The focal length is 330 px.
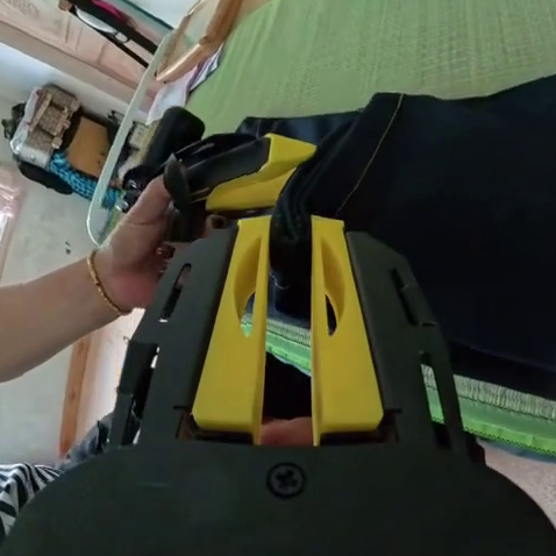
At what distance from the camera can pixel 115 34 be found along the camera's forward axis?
1.648m

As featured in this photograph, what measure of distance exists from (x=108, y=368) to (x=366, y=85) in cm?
409.4

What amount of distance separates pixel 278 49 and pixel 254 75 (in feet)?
0.369

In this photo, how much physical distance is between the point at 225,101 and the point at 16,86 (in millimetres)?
3952

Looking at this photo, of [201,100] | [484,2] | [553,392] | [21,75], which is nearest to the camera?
[553,392]

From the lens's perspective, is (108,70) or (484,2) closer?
(484,2)

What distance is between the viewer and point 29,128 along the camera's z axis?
2.643 meters

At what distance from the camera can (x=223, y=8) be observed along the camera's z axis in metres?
1.111

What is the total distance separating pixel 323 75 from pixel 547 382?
703 millimetres

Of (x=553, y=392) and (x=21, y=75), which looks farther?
(x=21, y=75)

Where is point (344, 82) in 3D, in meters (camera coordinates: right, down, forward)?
(0.137, -0.399, 0.583)

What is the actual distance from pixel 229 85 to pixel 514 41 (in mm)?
909

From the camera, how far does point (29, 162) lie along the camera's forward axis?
308.7 centimetres

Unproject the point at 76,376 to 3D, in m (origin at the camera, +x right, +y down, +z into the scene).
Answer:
(-3.021, 1.557, 4.341)

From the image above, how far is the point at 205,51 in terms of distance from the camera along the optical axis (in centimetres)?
118.3

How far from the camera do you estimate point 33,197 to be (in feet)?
12.119

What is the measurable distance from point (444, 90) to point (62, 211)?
4.897 m

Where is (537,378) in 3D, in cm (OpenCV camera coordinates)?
(25.0, 10.7, 25.2)

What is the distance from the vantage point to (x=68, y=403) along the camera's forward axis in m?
4.304

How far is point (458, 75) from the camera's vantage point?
1.298 feet

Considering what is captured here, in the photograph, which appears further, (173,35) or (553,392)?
(173,35)

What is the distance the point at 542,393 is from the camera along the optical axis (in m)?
0.250

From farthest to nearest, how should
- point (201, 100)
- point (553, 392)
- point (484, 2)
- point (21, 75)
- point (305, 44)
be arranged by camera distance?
point (21, 75) → point (201, 100) → point (305, 44) → point (484, 2) → point (553, 392)
